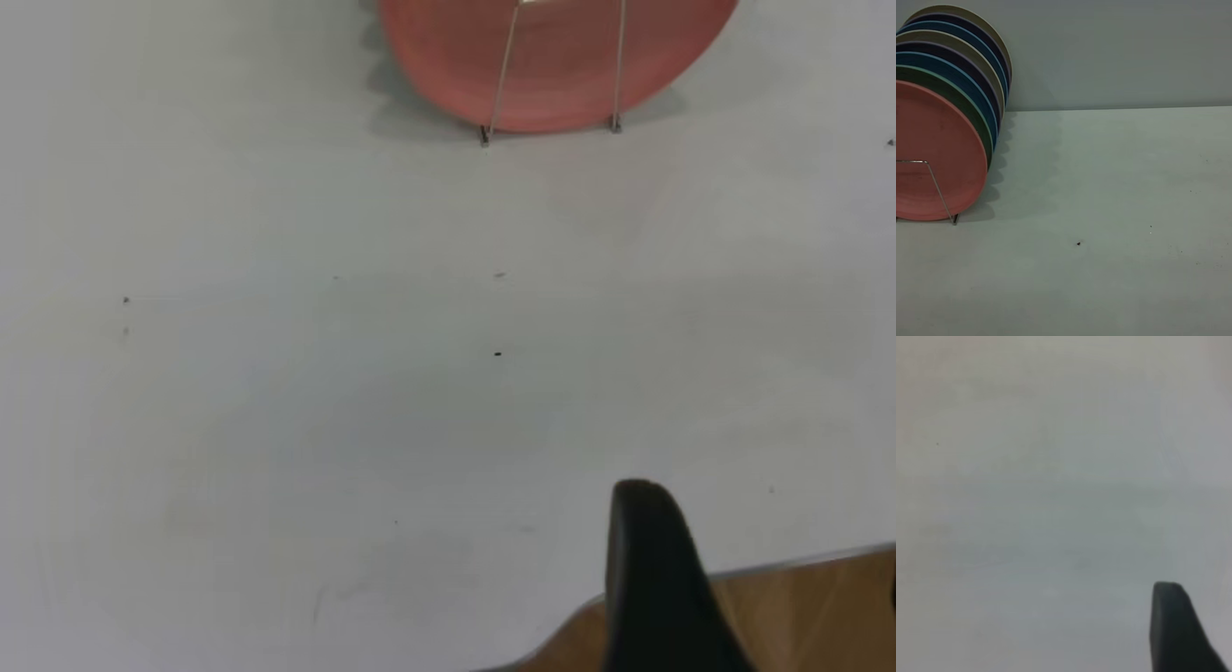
Depth-wise, the pink plate at column 560, row 64 exceeds the wooden floor at column 813, row 616 by 12.6 cm.
Depth-wise, of the spot at column 578, row 196 and the spot at column 100, row 534, the nearer is the spot at column 100, row 534.
Given the spot at column 286, row 64 and the spot at column 325, row 315, the farther one from the lens is the spot at column 286, row 64.
The real-world distance between the spot at column 325, row 315 and the spot at column 100, row 534 is approximately 16.2 cm.
The estimated depth of the spot at column 239, row 111 from the camera is 55.7 cm.
Seen from the camera, the spot at column 330, row 65 lies at a depth of 57.6 cm.
